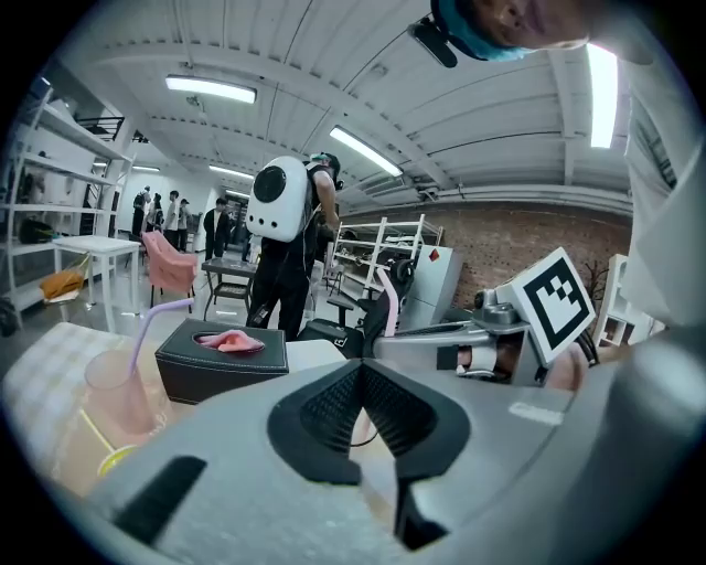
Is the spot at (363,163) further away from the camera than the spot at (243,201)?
no
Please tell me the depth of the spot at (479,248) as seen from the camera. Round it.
2.3 meters
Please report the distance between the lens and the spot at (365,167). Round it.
3.1 meters
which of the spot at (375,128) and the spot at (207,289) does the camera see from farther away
the spot at (207,289)
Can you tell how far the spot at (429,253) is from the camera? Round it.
2.4 meters
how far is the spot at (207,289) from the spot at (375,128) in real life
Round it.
3.4 meters
